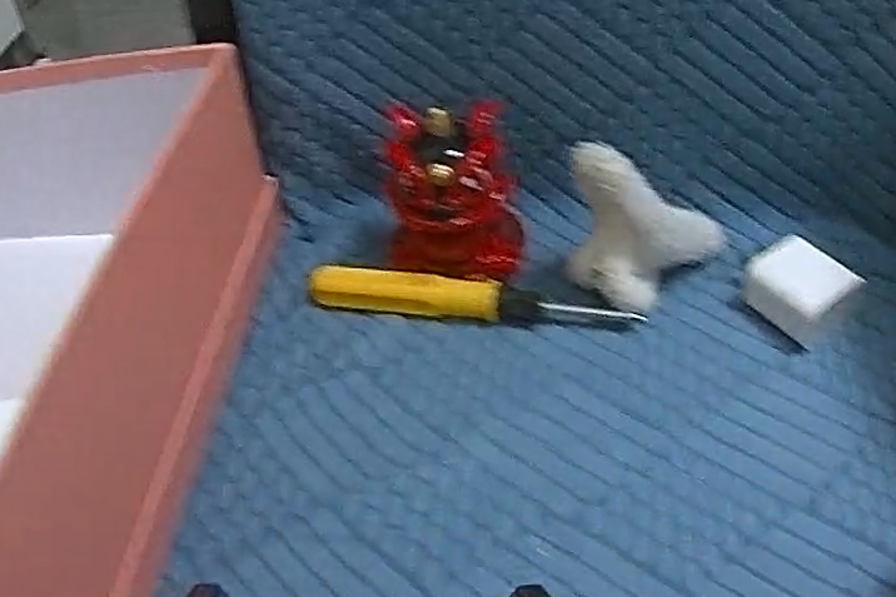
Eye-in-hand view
[request] Were the white charger at (792, 285) swapped with the yellow-handled screwdriver at (334, 285), would the white charger at (792, 285) move toward the left side of the frame?
[reply] Yes.
[request] If you sort the yellow-handled screwdriver at (334, 285) and the white charger at (792, 285) by negative x ascending, which is at index 0, the white charger at (792, 285) or the yellow-handled screwdriver at (334, 285)?
[reply] The white charger.
[request] If the picture stays fixed, which way must the frame move to put the box at (55, 234) in the centre, right or left?
[reply] Left.
[request] If the photo were a map with north at the top, would the yellow-handled screwdriver at (334, 285) be south of the red lion figurine at (452, 189)?
[reply] Yes.
